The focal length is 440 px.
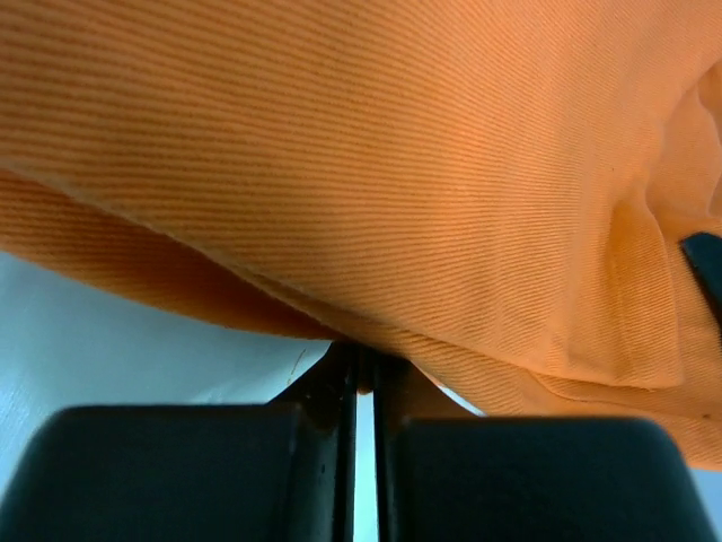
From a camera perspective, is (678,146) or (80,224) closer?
(80,224)

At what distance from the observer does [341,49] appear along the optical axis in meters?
0.08

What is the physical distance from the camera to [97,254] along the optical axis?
8.8cm

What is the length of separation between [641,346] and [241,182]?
0.18m

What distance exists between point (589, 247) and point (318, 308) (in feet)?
0.45

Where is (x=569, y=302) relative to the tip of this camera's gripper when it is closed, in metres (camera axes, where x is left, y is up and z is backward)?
(-0.078, 0.008, -0.017)

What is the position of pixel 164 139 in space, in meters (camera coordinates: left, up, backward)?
(0.028, 0.019, -0.062)

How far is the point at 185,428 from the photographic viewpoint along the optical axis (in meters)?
0.03

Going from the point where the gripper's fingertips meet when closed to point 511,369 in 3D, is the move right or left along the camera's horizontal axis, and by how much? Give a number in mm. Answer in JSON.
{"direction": "right", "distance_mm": 47}

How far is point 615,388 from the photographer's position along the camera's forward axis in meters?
0.18

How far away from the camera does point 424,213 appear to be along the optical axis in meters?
0.10

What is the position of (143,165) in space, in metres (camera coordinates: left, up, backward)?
(0.031, 0.015, -0.061)

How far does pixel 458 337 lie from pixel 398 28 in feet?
0.23

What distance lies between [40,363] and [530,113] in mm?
150

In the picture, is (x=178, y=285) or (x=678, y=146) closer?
(x=178, y=285)

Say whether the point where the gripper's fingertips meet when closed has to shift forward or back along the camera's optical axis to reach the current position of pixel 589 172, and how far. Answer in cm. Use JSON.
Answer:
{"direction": "forward", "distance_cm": 3.0}

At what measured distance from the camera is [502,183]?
0.434ft

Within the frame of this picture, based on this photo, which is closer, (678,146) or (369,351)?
(369,351)

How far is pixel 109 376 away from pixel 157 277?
28mm

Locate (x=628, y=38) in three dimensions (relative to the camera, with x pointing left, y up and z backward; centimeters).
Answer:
(-10.9, 9.8, -18.3)

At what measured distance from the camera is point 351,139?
0.09 metres

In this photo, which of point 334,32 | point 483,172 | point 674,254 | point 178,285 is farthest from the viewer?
point 674,254

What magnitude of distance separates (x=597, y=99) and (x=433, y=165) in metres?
0.12

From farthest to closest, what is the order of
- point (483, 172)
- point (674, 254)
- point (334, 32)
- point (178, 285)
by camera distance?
1. point (674, 254)
2. point (483, 172)
3. point (178, 285)
4. point (334, 32)

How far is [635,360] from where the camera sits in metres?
0.18

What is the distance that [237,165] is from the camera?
6.9cm

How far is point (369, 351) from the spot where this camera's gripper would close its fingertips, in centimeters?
4.0
